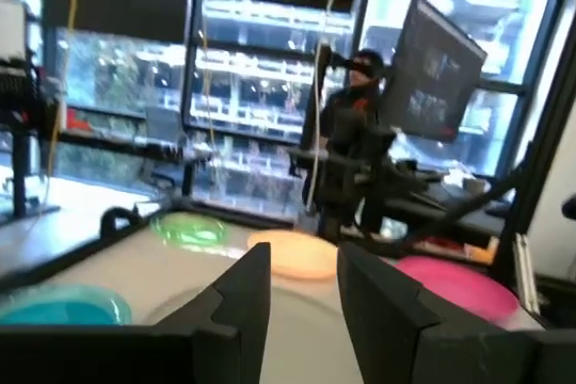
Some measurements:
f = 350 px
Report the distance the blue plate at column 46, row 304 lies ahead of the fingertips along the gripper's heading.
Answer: Approximately 0.238 m
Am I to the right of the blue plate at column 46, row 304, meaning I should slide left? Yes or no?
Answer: Yes
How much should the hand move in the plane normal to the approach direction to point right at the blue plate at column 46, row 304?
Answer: 0.276 m to the left, 0.203 m down
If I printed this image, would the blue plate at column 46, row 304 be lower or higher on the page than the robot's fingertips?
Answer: Lower
